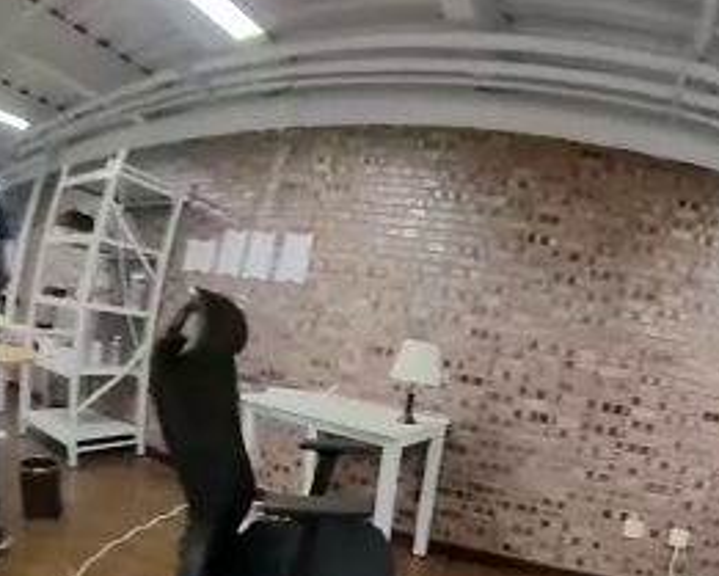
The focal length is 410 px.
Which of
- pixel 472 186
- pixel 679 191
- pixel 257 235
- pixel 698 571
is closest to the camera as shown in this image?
pixel 698 571

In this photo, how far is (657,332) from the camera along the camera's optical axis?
5.278 feet

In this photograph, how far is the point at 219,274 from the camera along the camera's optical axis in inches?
120.02

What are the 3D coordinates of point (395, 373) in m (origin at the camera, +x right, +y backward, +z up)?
(0.136, -1.797, -0.349)

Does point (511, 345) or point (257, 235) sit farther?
point (257, 235)

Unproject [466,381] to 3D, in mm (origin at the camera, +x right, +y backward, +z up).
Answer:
(508, -2041, -454)

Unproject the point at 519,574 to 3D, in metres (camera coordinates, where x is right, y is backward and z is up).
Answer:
(0.658, -1.647, -1.405)

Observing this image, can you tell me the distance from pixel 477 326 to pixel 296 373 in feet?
3.624

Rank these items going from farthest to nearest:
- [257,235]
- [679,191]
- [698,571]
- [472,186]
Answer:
[257,235] > [472,186] > [679,191] > [698,571]

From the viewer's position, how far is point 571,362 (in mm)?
1791

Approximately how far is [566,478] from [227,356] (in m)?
1.535

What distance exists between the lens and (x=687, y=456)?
4.532ft

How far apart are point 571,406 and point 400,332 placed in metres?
0.981

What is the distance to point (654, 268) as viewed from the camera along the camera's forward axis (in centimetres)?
168.9

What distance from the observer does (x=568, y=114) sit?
2.090 m

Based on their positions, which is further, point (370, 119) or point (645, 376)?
point (370, 119)

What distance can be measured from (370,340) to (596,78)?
1708 mm

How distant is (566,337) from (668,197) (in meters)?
0.908

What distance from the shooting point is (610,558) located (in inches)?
57.24

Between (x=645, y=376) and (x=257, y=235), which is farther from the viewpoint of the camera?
(x=257, y=235)

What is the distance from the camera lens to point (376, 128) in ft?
8.882

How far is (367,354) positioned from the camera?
2359mm

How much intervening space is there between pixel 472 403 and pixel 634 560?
1176mm
